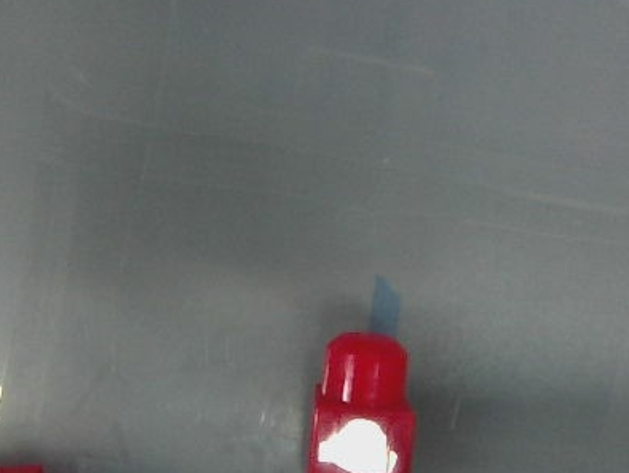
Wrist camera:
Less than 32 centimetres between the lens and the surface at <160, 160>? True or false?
True
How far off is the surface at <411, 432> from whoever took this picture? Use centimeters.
22.2 centimetres
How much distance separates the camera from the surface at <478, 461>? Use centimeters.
25.7 centimetres
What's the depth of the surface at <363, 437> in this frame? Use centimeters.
22.2 centimetres
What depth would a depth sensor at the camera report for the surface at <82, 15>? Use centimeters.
25.1 centimetres
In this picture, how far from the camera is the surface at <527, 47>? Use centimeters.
25.1 centimetres
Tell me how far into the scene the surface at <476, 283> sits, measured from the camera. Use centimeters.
25.5 centimetres
